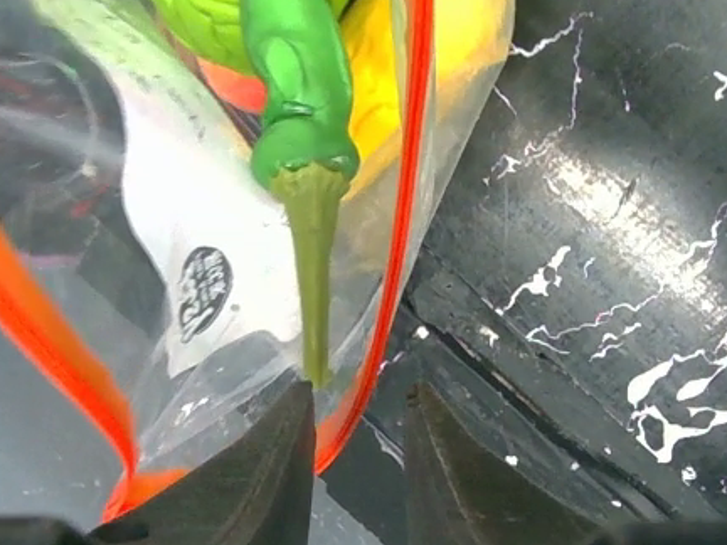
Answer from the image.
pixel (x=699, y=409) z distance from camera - 31.0 cm
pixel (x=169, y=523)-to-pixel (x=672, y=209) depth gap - 21.2 cm
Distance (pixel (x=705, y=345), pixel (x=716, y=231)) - 4.9 cm
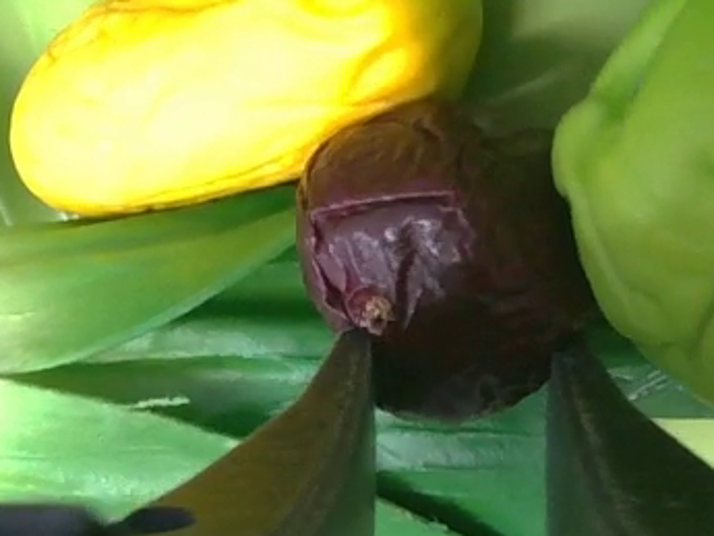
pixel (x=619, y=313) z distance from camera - 11.2 cm
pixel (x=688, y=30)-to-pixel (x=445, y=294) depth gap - 2.6 cm
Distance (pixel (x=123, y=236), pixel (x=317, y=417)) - 9.0 cm
